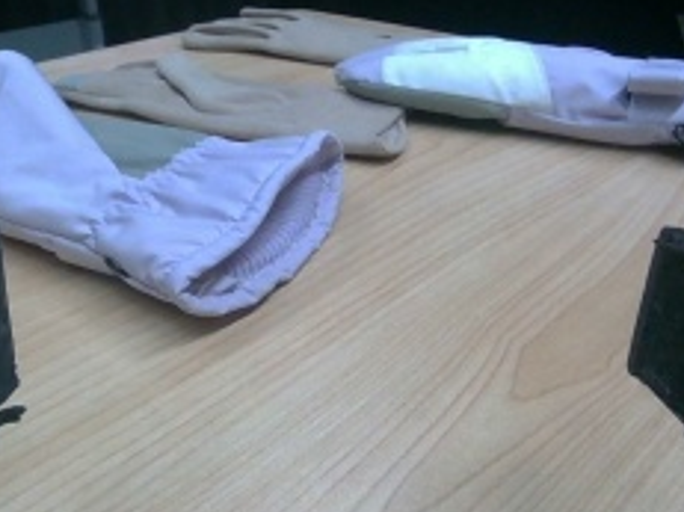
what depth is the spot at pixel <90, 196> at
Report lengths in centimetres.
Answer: 23.4 centimeters
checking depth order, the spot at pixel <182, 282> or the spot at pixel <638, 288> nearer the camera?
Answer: the spot at pixel <182, 282>
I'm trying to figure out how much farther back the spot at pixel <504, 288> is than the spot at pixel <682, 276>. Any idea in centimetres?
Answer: 15.6 centimeters
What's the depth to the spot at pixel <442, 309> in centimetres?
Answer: 22.9 centimeters
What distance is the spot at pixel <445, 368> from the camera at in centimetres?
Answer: 20.4 centimeters
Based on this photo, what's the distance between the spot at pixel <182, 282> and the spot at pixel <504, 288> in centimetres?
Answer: 11.7 centimeters
